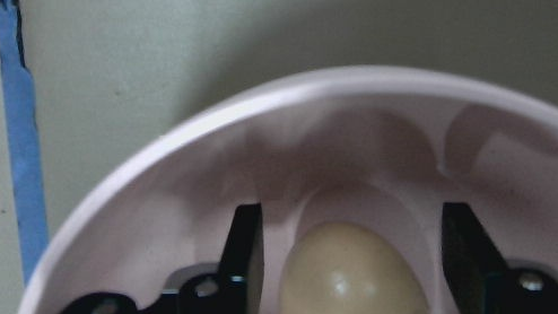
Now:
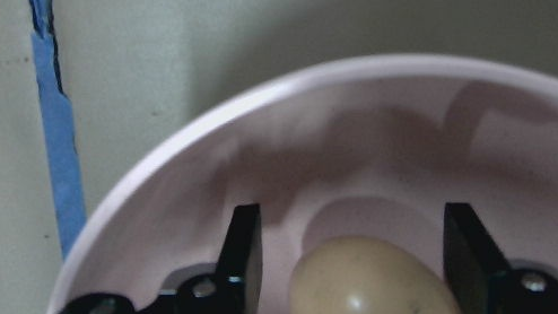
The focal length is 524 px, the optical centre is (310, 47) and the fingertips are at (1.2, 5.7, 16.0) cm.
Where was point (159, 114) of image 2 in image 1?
[122, 94]
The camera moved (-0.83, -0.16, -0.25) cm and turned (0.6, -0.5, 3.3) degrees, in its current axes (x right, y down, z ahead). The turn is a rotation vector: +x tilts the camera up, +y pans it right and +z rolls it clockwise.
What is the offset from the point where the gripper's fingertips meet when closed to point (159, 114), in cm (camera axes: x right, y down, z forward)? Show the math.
In image 1: (122, 94)
Lens distortion: small
With the camera's turn undone = (122, 94) rotated by (-0.6, 0.5, -3.3) degrees = (130, 110)
Disparity in x = 130 − 159 = -29 px
Pixels from centre = 130 − 310 = -180 px
Depth = (focal length × move right − pixels from centre × move ahead) ÷ disparity = (524 × (-0.83) − (-180) × (-0.25)) ÷ (-29) = (-434.92 − 45) ÷ (-29) = -479.92 ÷ (-29) = 16.5 cm
Right of the camera = (x − centre x) × depth ÷ focal length = (159 − 310) × 16.5 ÷ 524 = -4.8 cm
Down from the camera = (y − centre y) × depth ÷ focal length = (114 − 47) × 16.5 ÷ 524 = 2.1 cm
Offset = (right, down, depth) − fingertips = (-4.8, 2.1, 16.5) − (1.2, 5.7, 16.0) = (-6.0, -3.6, 0.5) cm
If I closed now, would that point be between the fingertips? no
